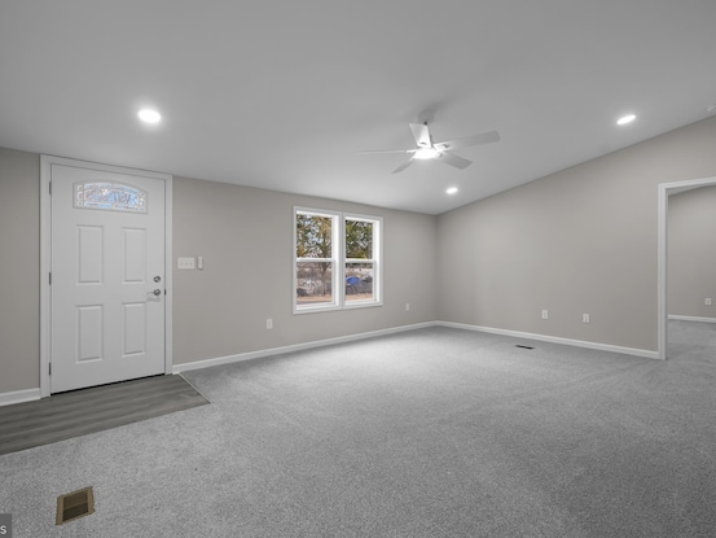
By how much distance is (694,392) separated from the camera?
349 centimetres

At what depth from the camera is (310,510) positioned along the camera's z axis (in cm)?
171

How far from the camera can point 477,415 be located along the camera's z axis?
9.43ft

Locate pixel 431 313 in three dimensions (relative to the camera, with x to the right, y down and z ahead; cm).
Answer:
(146, 89, 716)

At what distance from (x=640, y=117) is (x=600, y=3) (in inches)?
91.1

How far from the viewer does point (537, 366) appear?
4.30 metres

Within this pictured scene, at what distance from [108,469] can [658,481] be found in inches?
124

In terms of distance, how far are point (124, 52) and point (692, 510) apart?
3.95 metres

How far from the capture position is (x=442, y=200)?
6.26 meters

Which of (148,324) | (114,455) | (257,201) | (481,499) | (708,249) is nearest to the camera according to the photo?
(481,499)

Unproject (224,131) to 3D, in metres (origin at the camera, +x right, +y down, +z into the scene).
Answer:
(-1.24, -1.26, 3.13)

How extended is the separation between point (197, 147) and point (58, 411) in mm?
2634

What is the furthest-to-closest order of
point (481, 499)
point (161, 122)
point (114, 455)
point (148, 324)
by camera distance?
point (148, 324), point (161, 122), point (114, 455), point (481, 499)

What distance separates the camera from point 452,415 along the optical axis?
9.40 ft

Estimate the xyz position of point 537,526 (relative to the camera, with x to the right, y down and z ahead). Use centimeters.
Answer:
(81, 117, 165)

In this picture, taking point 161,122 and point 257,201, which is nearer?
point 161,122

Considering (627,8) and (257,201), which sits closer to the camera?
(627,8)

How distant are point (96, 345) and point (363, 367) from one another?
9.34 feet

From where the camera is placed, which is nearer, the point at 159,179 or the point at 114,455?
the point at 114,455

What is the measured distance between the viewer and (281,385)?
349cm

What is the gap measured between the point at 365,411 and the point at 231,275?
2432 millimetres

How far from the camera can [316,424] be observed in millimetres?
2654

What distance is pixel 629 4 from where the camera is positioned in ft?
7.92
